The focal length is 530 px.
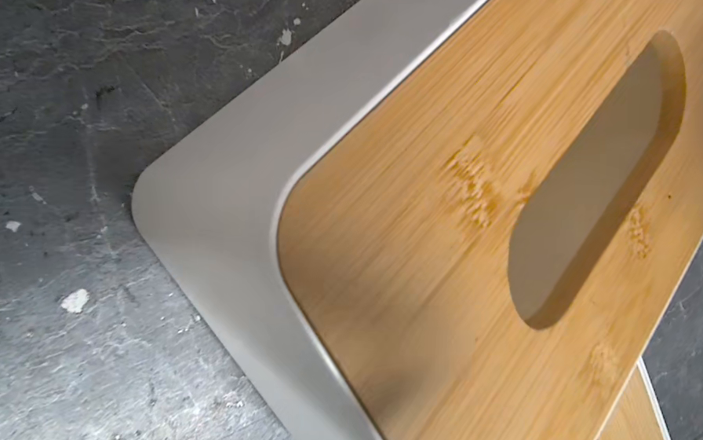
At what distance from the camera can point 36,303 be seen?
0.492 feet

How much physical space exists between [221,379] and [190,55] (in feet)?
0.353

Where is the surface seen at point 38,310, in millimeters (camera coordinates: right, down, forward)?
(-93, 25, 150)

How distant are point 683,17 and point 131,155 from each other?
0.188 m

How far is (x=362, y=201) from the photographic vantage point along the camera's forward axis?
0.329ft

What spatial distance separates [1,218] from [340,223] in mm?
107

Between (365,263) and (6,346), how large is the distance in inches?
4.51

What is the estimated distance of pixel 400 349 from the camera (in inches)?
4.28

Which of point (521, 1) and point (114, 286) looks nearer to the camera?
point (521, 1)

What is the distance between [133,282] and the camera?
0.168m

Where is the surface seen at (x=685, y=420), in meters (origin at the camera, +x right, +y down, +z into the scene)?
(0.289, 0.164, 0.475)

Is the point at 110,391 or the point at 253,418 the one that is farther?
the point at 253,418

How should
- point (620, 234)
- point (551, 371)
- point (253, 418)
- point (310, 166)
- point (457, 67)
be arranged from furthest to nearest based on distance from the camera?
1. point (253, 418)
2. point (620, 234)
3. point (551, 371)
4. point (457, 67)
5. point (310, 166)

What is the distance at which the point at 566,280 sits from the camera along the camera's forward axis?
15.8 centimetres

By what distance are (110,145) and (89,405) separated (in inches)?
3.03

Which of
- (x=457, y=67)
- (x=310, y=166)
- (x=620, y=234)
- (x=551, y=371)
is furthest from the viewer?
(x=620, y=234)

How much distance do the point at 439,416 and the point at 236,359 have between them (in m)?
0.092

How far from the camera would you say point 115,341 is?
165 millimetres

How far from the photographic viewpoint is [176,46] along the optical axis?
17.1cm

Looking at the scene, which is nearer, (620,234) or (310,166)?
(310,166)

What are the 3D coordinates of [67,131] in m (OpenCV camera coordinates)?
(-0.085, -0.025, 0.153)

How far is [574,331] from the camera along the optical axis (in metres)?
0.154

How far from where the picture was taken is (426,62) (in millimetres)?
109
